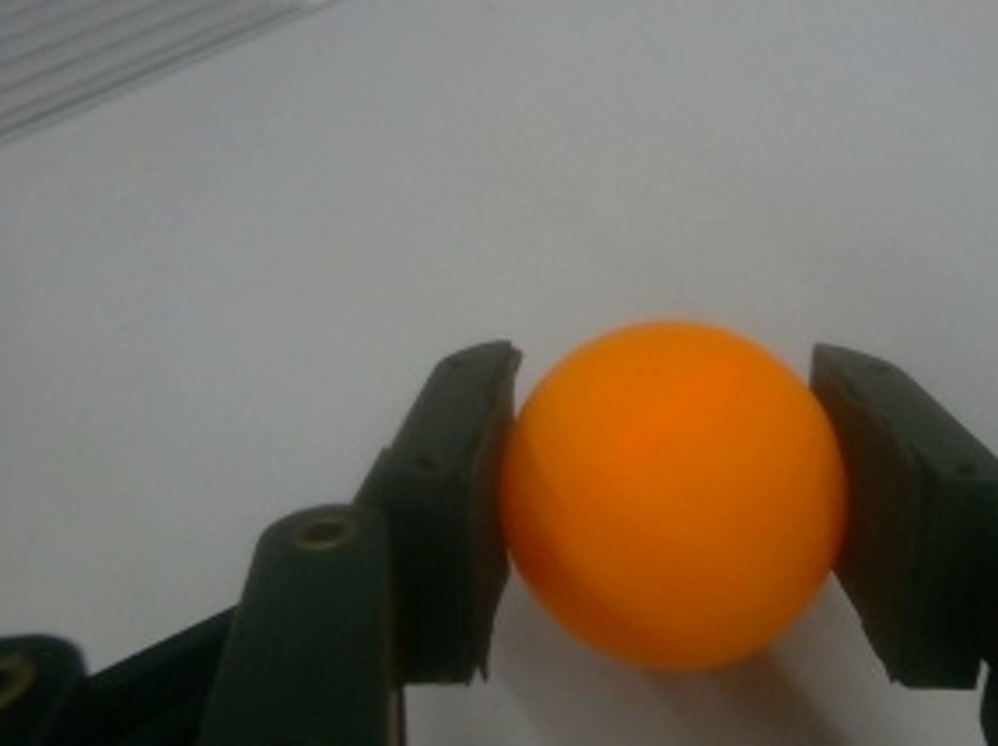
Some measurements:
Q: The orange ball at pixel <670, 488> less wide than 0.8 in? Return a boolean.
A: False
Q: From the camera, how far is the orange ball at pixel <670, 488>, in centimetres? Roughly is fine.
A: 7 cm
